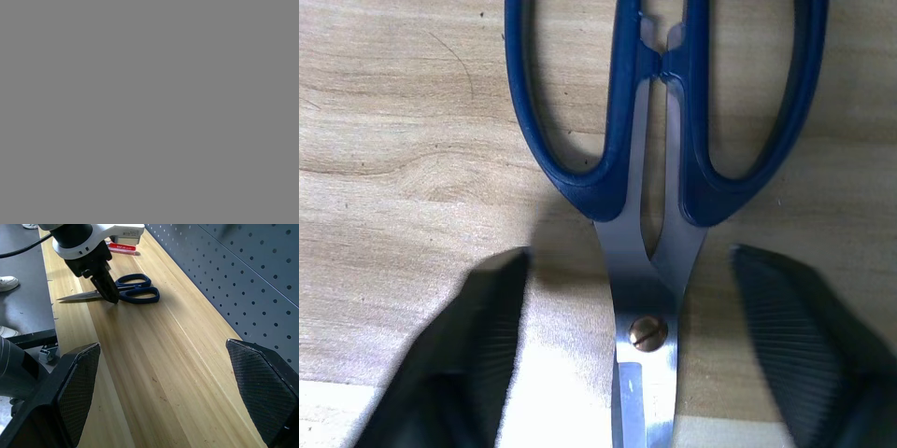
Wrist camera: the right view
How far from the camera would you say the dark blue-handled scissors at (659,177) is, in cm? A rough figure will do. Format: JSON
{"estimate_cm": 10}
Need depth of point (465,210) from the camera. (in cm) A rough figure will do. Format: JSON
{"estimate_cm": 11}
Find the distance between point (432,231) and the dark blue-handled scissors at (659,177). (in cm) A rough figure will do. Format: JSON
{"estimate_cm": 7}
